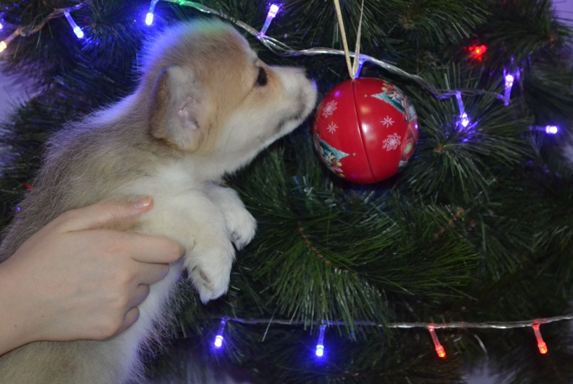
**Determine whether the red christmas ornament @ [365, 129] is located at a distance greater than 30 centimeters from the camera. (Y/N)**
Y

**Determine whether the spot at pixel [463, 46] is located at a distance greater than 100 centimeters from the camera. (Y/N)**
N

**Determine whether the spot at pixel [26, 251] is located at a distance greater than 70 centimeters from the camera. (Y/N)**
N

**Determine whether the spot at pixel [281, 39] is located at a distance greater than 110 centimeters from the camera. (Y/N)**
N

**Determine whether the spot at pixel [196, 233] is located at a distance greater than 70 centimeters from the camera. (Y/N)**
N

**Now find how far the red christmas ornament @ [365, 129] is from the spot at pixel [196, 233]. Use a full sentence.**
Taking depth into account, the spot at pixel [196, 233] and the red christmas ornament @ [365, 129] are 0.150 meters apart.

